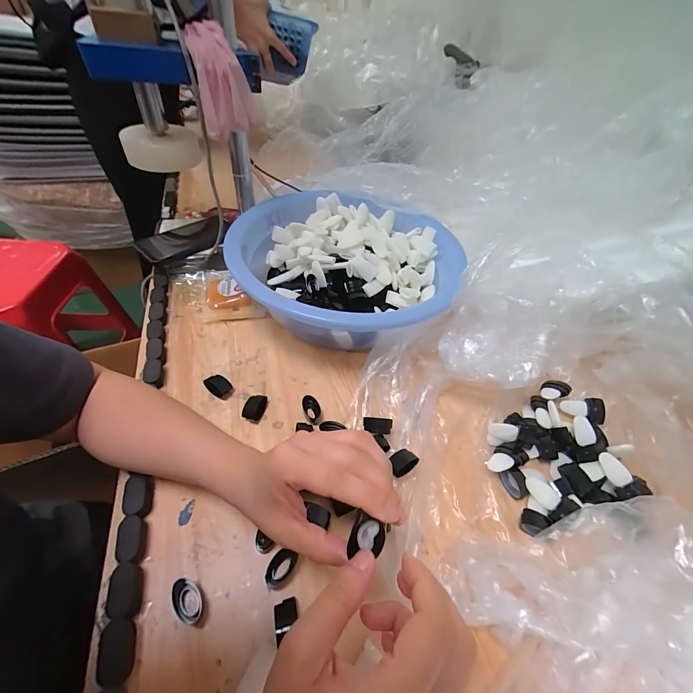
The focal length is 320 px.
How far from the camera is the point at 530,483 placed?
34.7cm

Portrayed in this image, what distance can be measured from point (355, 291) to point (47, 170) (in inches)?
53.10

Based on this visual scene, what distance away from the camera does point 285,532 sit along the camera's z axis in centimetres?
21.2

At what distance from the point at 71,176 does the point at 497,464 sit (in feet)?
5.201

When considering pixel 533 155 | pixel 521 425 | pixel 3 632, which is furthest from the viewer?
pixel 533 155

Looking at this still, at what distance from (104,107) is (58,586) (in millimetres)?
962

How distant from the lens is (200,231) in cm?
101.3

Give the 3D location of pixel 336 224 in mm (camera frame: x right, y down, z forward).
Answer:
(-17, -215, 564)

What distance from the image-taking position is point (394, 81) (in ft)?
3.688

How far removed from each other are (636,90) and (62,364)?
42.03 inches

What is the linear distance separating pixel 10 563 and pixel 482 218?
0.684m

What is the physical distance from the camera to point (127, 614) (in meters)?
0.250

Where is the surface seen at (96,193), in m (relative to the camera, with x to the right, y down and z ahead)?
(-0.985, -0.606, 1.267)

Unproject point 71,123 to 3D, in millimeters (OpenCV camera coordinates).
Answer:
(-852, -691, 993)

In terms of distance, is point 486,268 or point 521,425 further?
point 486,268

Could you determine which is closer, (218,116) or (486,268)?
(218,116)

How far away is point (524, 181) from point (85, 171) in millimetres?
1400

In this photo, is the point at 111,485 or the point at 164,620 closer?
the point at 164,620

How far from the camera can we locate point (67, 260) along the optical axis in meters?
0.934

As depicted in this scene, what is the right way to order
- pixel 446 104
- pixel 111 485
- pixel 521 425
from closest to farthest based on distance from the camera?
pixel 521 425
pixel 111 485
pixel 446 104

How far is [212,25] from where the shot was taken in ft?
1.253

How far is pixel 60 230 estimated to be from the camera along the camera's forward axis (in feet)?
4.142

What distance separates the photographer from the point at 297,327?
43.0 centimetres
